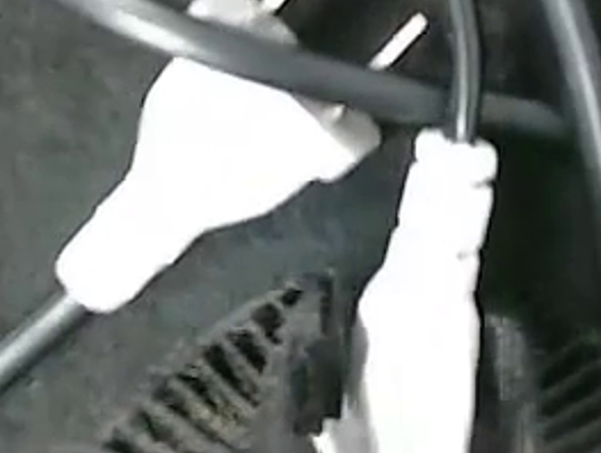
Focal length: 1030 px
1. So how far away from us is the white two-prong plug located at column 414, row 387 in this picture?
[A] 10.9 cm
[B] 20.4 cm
A
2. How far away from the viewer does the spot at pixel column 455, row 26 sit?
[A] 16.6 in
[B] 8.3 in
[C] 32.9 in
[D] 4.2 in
D
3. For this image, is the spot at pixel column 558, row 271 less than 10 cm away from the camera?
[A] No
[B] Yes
A
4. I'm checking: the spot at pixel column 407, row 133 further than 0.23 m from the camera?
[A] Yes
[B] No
B
